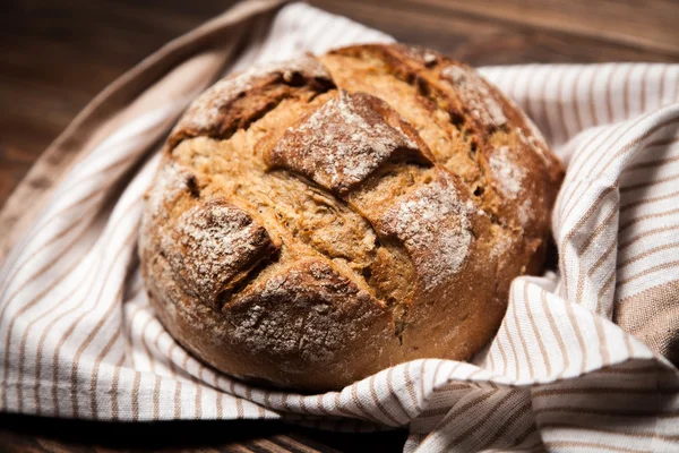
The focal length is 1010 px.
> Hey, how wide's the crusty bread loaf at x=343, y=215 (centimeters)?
Width-wise, the crusty bread loaf at x=343, y=215 comes in at 21.5 centimeters.
